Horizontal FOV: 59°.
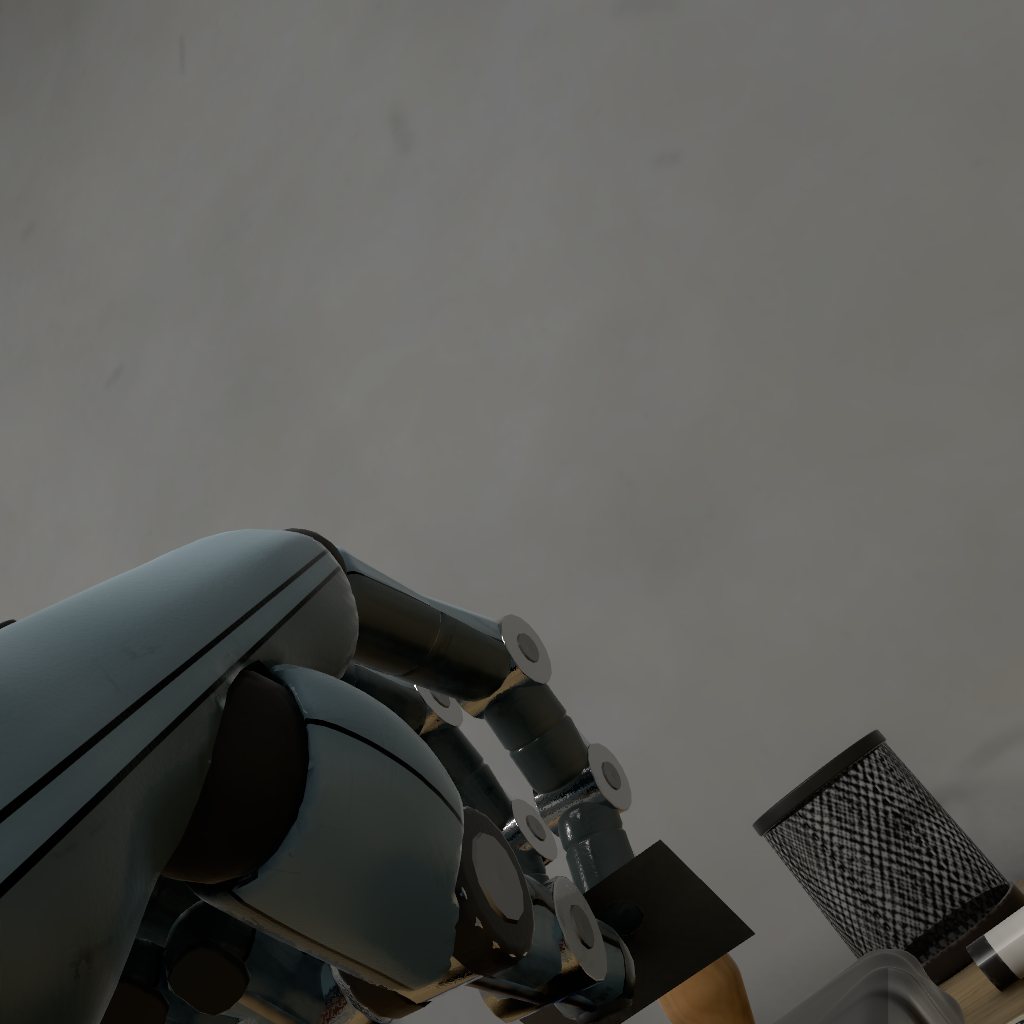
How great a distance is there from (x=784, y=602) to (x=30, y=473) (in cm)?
85.5

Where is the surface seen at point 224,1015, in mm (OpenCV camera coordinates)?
(-44, 78, 139)

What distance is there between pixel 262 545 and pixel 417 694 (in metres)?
0.081

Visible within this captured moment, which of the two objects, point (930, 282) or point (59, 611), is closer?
point (59, 611)

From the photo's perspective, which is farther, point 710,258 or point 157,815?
point 710,258

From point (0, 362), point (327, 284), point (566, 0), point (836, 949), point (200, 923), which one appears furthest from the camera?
point (0, 362)

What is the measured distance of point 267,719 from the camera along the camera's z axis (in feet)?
0.339

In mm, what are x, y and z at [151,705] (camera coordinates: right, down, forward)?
(-35, 19, 88)

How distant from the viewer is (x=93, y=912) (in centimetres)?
6.8

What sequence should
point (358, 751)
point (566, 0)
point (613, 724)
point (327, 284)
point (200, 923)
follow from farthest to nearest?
point (327, 284), point (566, 0), point (613, 724), point (200, 923), point (358, 751)

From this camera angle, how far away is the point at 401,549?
729 mm

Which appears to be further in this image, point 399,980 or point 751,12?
point 751,12

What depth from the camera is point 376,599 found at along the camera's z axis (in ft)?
0.530

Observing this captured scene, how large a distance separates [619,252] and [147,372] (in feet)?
1.749

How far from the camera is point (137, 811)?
0.078m

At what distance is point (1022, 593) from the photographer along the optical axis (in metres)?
0.499

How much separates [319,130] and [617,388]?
1.374ft

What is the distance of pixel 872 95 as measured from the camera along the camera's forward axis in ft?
1.889

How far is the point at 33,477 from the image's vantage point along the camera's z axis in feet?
3.333

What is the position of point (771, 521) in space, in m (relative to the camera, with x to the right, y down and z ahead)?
(0.166, 0.006, 0.576)

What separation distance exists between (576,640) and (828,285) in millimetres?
290

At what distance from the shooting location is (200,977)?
0.424ft

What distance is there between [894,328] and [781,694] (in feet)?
0.773
